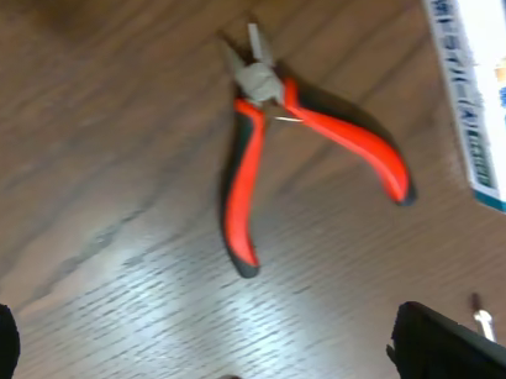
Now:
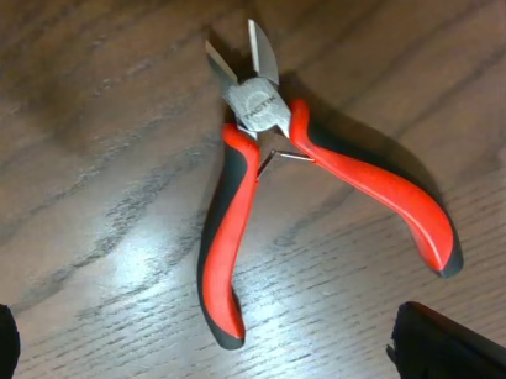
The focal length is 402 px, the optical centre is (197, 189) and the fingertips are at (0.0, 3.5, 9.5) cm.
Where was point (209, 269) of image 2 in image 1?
[230, 211]
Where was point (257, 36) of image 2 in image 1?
[258, 33]
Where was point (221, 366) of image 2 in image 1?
[241, 301]
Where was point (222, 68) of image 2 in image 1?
[233, 57]
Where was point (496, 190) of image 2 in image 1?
[435, 141]
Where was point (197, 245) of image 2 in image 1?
[218, 199]
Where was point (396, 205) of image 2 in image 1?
[365, 151]
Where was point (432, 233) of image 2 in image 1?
[393, 173]
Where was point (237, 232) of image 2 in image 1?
[250, 178]
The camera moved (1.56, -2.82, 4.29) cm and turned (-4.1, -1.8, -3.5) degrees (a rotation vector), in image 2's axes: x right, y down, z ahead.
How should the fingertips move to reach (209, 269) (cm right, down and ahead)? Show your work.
Same point in image 1: (230, 211)
Lens distortion: small
With the camera's turn undone = (230, 211) rotated by (4.1, 1.8, 3.5) degrees = (242, 185)
Disparity in y = 185 - 269 = -84 px
Pixels from centre = 185 - 189 = -4 px
Depth = (focal length * move down - pixels from centre * move ahead) / disparity = (402 * (-2.82) - (-4) * 4.29) / (-84) = (-1133.64 - (-17.16)) / (-84) = -1116.48 / (-84) = 13.3 cm
Right of the camera = (x - centre x) * depth / focal length = (209 - 197) * 13.3 / 402 = 0.4 cm
Down from the camera = (y - centre y) * depth / focal length = (269 - 189) * 13.3 / 402 = 2.6 cm
Offset = (right, down, depth) - fingertips = (0.4, 2.6, 13.3) - (0.0, 3.5, 9.5) = (0.4, -0.9, 3.8) cm
If I closed now, would that point be between the fingertips? no
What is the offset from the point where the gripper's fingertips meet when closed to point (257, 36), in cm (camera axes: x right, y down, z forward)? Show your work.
Same point in image 1: (258, 33)
Lens distortion: small
With the camera's turn undone = (258, 33) rotated by (4.1, 1.8, 3.5) degrees = (284, 3)
Disparity in y = 3 - 36 = -33 px
Pixels from centre = 3 - 189 = -186 px
Depth = (focal length * move down - pixels from centre * move ahead) / disparity = (402 * (-2.82) - (-186) * 4.29) / (-33) = (-1133.64 - (-797.94)) / (-33) = -335.7 / (-33) = 10.2 cm
Right of the camera = (x - centre x) * depth / focal length = (257 - 197) * 10.2 / 402 = 1.5 cm
Down from the camera = (y - centre y) * depth / focal length = (36 - 189) * 10.2 / 402 = -3.9 cm
Offset = (right, down, depth) - fingertips = (1.5, -3.9, 10.2) - (0.0, 3.5, 9.5) = (1.5, -7.4, 0.7) cm
If I closed now, would that point be between the fingertips? no
